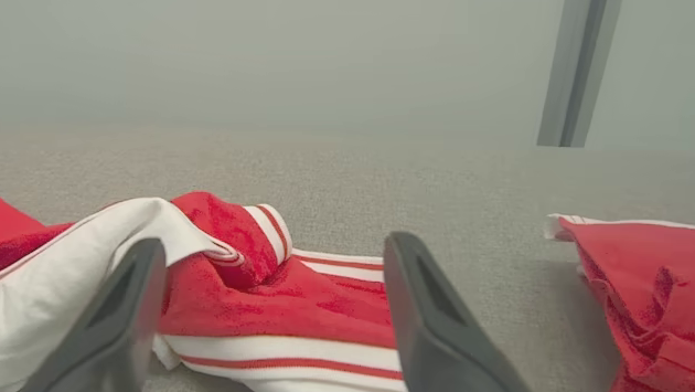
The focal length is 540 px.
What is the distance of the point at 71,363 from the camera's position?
0.228 feet

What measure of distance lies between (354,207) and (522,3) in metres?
0.489

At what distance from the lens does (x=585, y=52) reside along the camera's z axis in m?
0.760

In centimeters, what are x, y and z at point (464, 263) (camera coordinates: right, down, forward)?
(6.6, 3.9, 32.7)

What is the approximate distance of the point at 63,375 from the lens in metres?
0.067

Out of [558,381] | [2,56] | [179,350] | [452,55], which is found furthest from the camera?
[2,56]

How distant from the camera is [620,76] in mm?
768

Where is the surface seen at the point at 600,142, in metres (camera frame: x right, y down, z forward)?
(0.347, -0.073, 0.813)

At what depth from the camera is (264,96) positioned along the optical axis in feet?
2.747

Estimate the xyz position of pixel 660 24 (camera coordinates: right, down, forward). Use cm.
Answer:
(38.4, -21.2, 73.4)

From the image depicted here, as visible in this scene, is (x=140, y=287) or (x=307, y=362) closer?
(x=140, y=287)

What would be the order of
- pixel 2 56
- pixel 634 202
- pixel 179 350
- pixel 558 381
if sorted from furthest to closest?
pixel 2 56, pixel 634 202, pixel 558 381, pixel 179 350

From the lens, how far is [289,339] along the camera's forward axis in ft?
0.708

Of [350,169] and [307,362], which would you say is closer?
[307,362]

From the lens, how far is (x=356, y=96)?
2.693 ft

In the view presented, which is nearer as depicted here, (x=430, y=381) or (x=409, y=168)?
(x=430, y=381)

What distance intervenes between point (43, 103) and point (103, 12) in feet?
0.710

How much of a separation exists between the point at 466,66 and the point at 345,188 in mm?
444

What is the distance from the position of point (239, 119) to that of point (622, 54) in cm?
53.7

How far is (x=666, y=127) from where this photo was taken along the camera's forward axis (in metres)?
0.794

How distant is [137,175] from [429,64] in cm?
49.5

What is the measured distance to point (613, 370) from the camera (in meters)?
0.266

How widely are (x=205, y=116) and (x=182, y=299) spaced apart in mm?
678
